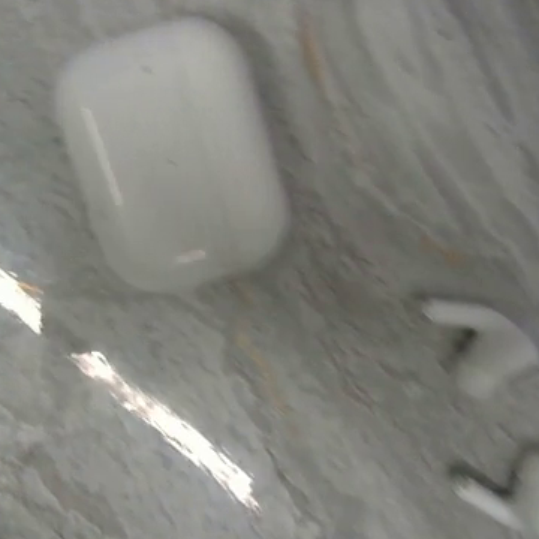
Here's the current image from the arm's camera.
Before I do anything, I need to know how wide the white charging case is. (in inches)

Probably around 1.7 in.

